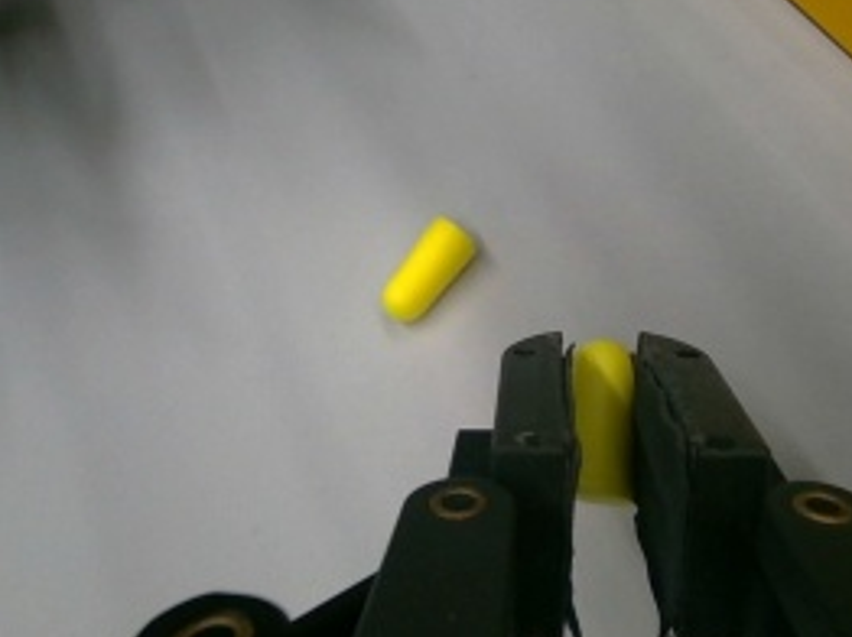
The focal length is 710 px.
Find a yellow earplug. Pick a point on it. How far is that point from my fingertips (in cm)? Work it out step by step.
Where the fingertips would meet: pixel (585, 379), depth ~ 11.2 cm
Yellow earplug: pixel (440, 255), depth ~ 16.1 cm
Ahead = object depth - fingertip depth = 16.1 - 11.2 = 4.9 cm
Right of the fingertips ~ -2.9 cm
Down from the fingertips ~ -2.5 cm
Distance = sqrt(ahead**2 + right**2 + down**2) = sqrt(4.9**2 + (-2.9)**2 + (-2.5)**2) = 6.2 cm
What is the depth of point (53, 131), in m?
0.21
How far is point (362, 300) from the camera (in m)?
0.17
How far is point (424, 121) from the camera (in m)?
0.20
